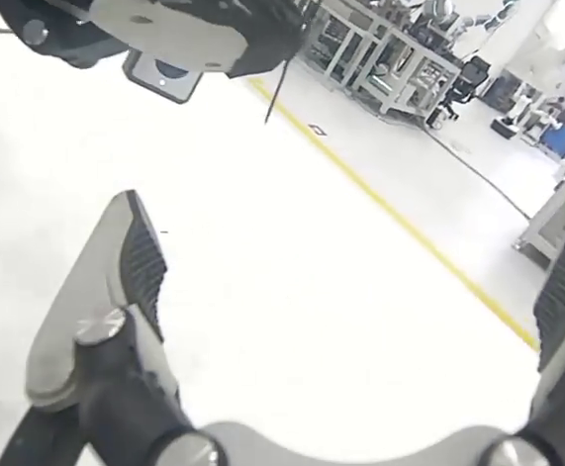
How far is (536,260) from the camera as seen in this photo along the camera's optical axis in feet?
10.09

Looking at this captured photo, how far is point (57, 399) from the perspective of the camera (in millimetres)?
82

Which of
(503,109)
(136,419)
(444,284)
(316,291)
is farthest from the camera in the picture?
(503,109)

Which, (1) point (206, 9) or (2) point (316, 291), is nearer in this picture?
(1) point (206, 9)

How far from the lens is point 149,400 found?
0.07 meters

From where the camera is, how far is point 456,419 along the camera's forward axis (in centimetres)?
42.7

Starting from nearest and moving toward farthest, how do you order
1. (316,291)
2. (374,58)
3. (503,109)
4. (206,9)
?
(206,9), (316,291), (374,58), (503,109)

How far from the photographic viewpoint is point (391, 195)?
2707 mm

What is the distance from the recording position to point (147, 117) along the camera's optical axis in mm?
581

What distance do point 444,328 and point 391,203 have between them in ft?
6.98

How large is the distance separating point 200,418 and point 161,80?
213 mm

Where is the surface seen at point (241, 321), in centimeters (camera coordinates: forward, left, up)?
(39.7, 2.9, -7.0)

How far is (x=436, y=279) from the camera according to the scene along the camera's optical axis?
24.97 inches

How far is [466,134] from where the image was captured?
16.756ft

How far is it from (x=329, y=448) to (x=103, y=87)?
1.613 ft

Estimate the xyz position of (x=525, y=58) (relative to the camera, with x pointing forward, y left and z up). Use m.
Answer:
(5.686, -3.602, 2.561)

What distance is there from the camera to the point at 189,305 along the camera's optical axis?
38.5 cm

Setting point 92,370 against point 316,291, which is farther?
point 316,291

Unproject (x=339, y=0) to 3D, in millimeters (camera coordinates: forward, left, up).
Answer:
(3939, -558, 2261)

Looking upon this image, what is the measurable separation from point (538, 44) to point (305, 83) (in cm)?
431.2

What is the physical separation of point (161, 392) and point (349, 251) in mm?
509

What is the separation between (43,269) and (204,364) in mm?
130

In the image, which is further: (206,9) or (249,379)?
(249,379)
